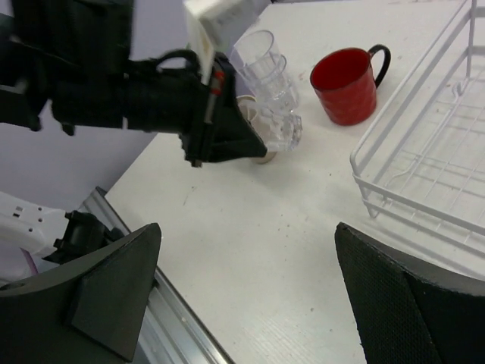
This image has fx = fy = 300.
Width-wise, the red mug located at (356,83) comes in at 122 millimetres.
